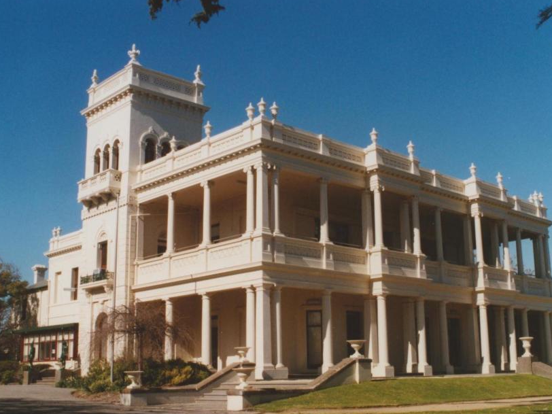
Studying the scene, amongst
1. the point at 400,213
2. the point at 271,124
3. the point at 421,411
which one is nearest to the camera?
the point at 421,411

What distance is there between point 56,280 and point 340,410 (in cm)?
2966

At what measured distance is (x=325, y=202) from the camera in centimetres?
2922

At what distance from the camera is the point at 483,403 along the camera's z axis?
23.3m

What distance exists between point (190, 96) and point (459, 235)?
18.6m

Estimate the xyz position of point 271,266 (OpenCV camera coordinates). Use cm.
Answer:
(-17, 233, 2655)

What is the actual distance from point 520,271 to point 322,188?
1764cm

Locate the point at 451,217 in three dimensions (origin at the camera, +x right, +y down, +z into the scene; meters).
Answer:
(10.34, 0.64, 40.08)

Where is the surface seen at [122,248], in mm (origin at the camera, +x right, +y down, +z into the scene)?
(-7439, 2005, 33050)

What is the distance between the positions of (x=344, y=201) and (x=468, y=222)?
7864 mm

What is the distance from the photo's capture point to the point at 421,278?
1266 inches

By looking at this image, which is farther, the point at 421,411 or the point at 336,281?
the point at 336,281

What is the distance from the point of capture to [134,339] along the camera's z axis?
27.8m

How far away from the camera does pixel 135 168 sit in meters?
34.6

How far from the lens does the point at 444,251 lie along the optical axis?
41.6 m

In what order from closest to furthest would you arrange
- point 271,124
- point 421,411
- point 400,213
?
point 421,411 < point 271,124 < point 400,213

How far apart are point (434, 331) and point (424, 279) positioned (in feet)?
19.1

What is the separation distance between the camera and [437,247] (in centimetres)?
3537

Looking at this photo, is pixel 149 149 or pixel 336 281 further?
pixel 149 149

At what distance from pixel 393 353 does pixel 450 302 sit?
4213 millimetres

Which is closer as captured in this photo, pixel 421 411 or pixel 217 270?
pixel 421 411

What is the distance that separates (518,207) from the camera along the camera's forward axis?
4179cm

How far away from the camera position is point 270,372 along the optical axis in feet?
83.9
